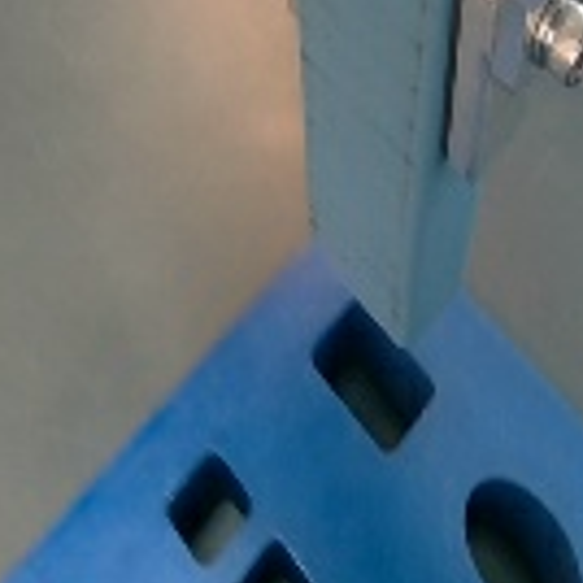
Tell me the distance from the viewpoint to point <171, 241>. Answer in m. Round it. 0.34
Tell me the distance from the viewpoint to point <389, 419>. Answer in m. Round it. 0.30
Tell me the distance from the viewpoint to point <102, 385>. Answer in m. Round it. 0.31
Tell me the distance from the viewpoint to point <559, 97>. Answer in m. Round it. 0.36
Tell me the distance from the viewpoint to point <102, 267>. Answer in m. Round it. 0.33
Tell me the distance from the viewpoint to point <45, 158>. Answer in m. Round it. 0.36
